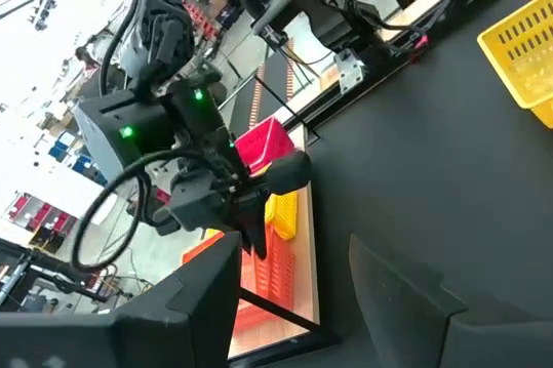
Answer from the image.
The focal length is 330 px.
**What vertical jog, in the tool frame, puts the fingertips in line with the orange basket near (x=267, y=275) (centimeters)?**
down: 17.7 cm

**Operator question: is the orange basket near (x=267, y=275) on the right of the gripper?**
no

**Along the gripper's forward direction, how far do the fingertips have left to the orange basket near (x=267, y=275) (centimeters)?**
23.9 cm

